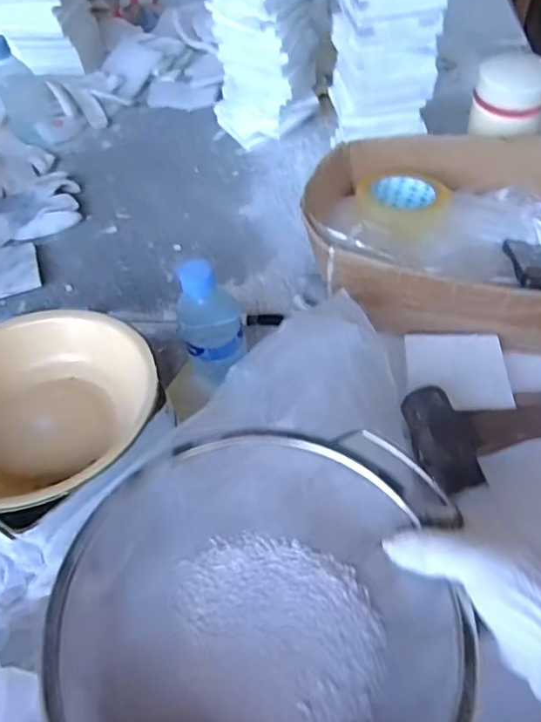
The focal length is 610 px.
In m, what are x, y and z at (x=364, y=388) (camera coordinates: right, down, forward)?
(0.087, 0.024, 0.553)

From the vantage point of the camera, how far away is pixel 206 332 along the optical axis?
0.599 metres

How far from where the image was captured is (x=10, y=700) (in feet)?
1.299

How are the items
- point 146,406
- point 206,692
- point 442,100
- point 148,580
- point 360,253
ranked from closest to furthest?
point 206,692, point 146,406, point 148,580, point 360,253, point 442,100

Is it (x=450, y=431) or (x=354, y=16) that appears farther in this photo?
(x=354, y=16)

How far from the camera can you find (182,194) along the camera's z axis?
2.814 feet

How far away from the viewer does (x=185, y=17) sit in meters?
1.045

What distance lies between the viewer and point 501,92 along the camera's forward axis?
0.700 metres

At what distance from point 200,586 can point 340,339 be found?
246mm

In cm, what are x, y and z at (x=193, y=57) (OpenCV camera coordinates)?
(-13.1, -52.2, 103.3)

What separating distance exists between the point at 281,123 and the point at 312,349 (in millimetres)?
460

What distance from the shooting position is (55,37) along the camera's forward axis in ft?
3.055

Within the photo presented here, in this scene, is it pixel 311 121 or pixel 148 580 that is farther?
pixel 311 121

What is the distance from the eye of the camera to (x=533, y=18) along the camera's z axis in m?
1.841

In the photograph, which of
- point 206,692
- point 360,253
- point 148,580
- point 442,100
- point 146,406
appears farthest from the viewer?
point 442,100

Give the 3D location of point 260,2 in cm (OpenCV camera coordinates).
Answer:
(-1.1, -43.7, 72.4)

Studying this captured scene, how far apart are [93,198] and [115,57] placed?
30.3cm

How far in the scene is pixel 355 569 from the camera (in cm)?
43.8

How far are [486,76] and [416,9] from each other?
0.413ft

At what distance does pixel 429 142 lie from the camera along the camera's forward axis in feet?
2.350

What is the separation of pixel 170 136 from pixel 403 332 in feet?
1.707

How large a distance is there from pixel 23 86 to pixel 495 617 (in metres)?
0.913
